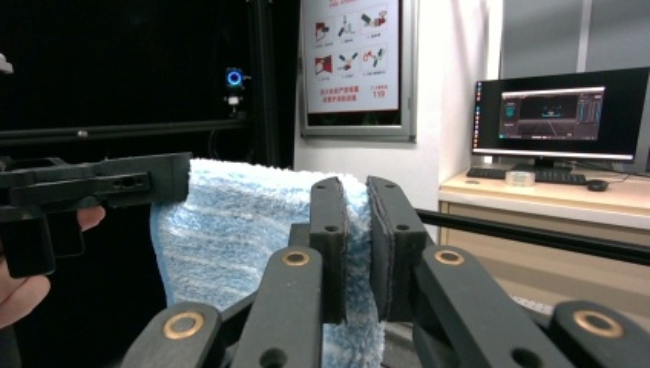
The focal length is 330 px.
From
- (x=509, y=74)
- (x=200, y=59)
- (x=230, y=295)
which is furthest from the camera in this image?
(x=509, y=74)

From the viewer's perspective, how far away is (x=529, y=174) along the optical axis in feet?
4.185

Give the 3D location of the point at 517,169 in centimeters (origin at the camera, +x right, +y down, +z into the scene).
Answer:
(90.1, -6.7, 154.7)

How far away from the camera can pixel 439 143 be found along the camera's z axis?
1328 millimetres

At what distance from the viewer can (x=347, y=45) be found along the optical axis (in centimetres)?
147.5

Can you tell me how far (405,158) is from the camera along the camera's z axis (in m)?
1.427

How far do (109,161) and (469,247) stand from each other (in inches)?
56.29

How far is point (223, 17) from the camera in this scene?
4.645ft

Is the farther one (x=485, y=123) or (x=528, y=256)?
(x=485, y=123)

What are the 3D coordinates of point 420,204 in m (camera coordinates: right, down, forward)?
(0.411, 0.090, 1.420)

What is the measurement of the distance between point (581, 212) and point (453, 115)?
1.920 feet

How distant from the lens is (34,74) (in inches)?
38.37

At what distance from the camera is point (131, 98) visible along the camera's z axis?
3.880ft

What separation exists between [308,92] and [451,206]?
33.88 inches

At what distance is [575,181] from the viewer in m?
1.270

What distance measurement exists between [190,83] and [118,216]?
23.61 inches

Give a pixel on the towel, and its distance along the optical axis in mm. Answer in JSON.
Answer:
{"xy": [230, 230], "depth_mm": 164}

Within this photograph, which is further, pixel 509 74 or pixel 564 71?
pixel 509 74
